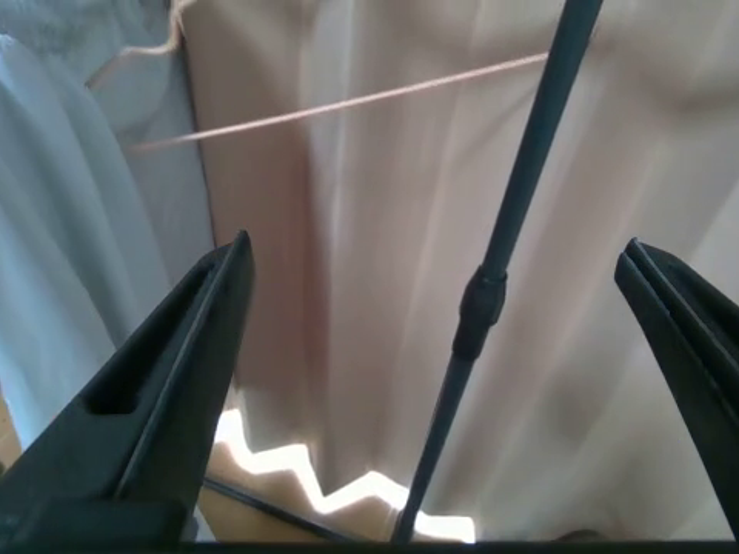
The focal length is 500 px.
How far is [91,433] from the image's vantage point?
0.288 ft

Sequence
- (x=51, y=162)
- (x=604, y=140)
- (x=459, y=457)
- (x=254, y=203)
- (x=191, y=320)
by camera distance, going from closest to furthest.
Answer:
1. (x=191, y=320)
2. (x=51, y=162)
3. (x=604, y=140)
4. (x=254, y=203)
5. (x=459, y=457)

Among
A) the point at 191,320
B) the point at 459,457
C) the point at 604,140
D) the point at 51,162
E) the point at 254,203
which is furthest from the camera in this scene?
the point at 459,457

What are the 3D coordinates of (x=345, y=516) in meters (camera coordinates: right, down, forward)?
(-0.048, 0.497, 1.044)

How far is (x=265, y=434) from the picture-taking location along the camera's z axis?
1.105 metres

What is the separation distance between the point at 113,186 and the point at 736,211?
1.880ft

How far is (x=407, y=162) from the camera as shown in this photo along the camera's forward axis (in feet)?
1.861

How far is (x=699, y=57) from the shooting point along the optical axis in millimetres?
403

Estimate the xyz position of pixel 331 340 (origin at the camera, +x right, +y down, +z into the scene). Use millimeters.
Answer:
(-60, 103, 820)

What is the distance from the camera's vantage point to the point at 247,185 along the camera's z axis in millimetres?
657

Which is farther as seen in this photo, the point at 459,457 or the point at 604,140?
the point at 459,457

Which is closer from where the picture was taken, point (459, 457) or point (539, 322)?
point (539, 322)

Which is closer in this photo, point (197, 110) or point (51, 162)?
point (51, 162)

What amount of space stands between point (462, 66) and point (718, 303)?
422 mm

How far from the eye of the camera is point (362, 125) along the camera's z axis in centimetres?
55.7

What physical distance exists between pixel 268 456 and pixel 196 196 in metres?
0.681

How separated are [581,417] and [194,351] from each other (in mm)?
766

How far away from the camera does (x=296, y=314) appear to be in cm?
80.9

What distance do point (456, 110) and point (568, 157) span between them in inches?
4.90

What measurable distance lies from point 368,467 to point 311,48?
85.2 cm

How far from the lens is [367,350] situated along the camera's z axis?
81.1 cm

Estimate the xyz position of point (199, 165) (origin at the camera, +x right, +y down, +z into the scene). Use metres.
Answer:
(-0.210, -0.139, 0.637)

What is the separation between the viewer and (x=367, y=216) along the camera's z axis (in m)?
0.635
